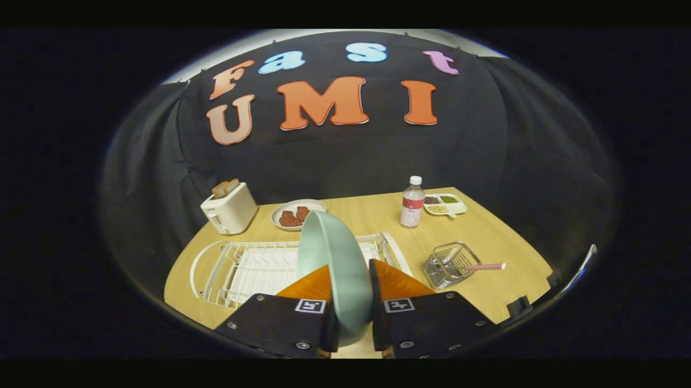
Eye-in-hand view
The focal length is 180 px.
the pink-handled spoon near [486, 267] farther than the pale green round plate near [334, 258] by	9.6 cm
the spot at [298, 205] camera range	65.7 cm
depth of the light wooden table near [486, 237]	39.7 cm
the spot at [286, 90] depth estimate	53.9 cm
